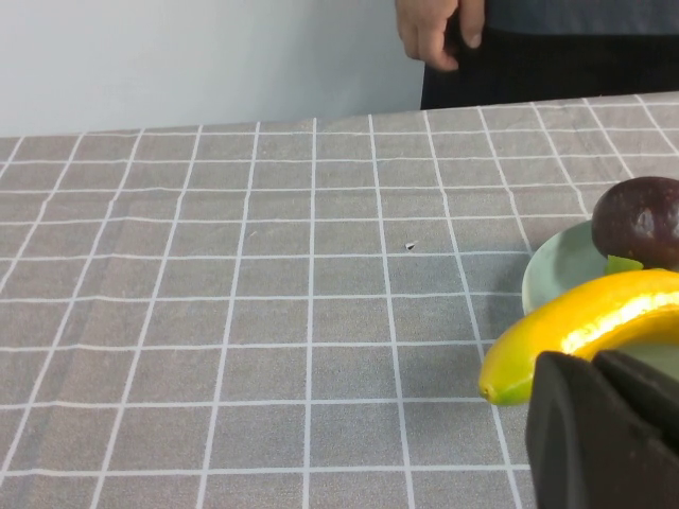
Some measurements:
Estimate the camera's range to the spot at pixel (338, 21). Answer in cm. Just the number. 80.5
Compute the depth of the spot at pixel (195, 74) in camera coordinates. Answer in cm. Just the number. 81.7
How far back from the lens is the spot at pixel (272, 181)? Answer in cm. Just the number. 50.7
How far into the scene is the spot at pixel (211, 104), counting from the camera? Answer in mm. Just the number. 847
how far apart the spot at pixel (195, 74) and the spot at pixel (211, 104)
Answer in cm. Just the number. 4.4
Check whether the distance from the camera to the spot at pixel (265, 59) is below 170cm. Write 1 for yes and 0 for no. 1
